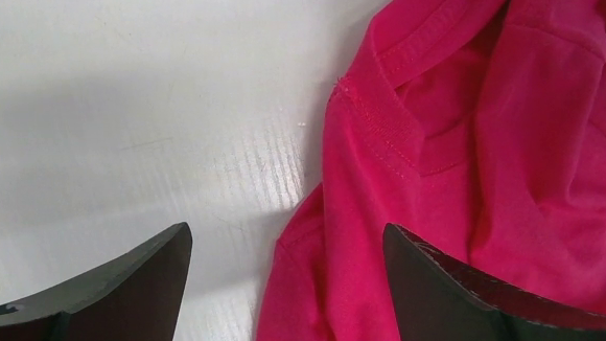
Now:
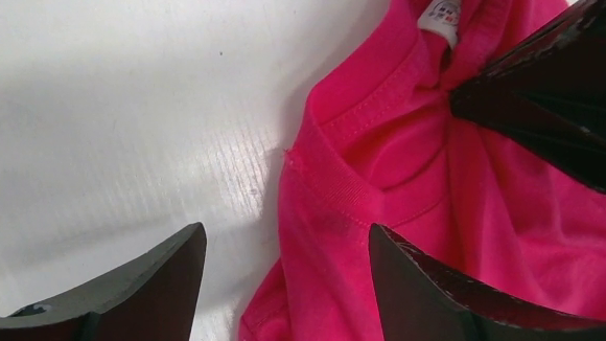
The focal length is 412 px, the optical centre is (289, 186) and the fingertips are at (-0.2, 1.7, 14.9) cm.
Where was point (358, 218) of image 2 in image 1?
[400, 151]
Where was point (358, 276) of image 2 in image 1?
[394, 208]
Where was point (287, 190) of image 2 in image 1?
[338, 117]
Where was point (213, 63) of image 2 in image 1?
[276, 5]
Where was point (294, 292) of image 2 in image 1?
[330, 215]
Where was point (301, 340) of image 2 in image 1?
[333, 261]
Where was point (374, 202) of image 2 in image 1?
[417, 139]
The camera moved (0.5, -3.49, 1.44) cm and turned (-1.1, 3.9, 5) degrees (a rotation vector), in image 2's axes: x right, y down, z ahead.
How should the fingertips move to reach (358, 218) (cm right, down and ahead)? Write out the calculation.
Match in image 1: (400, 151)
Lens distortion: small
Without the rotation = (400, 151) rotated by (1.1, -3.9, -5) degrees = (367, 135)
Disparity in y = 135 - 218 = -83 px
Pixels from centre = 135 - 186 = -51 px
Depth = (focal length · move down - pixels from centre · move ahead) / disparity = (412 · (-3.49) - (-51) · 1.44) / (-83) = (-1437.88 - (-73.44)) / (-83) = -1364.44 / (-83) = 16.4 cm
Right of the camera = (x - centre x) · depth / focal length = (358 - 289) · 16.4 / 412 = 2.7 cm
Down from the camera = (y - centre y) · depth / focal length = (218 - 186) · 16.4 / 412 = 1.3 cm
Offset = (right, down, depth) - fingertips = (2.7, 1.3, 16.4) - (-0.2, 1.7, 14.9) = (2.9, -0.4, 1.5) cm
Between the fingers? maybe
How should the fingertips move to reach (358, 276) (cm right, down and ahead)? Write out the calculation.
Match in image 1: (394, 208)
Lens distortion: small
Without the rotation = (394, 208) rotated by (1.1, -3.9, -5) degrees = (366, 192)
Disparity in y = 192 - 276 = -84 px
Pixels from centre = 192 - 186 = 6 px
Depth = (focal length · move down - pixels from centre · move ahead) / disparity = (412 · (-3.49) - 6 · 1.44) / (-84) = (-1437.88 - 8.64) / (-84) = -1446.52 / (-84) = 17.2 cm
Right of the camera = (x - centre x) · depth / focal length = (358 - 289) · 17.2 / 412 = 2.9 cm
Down from the camera = (y - centre y) · depth / focal length = (276 - 186) · 17.2 / 412 = 3.8 cm
Offset = (right, down, depth) - fingertips = (2.9, 3.8, 17.2) - (-0.2, 1.7, 14.9) = (3.1, 2.1, 2.3) cm
Between the fingers? no
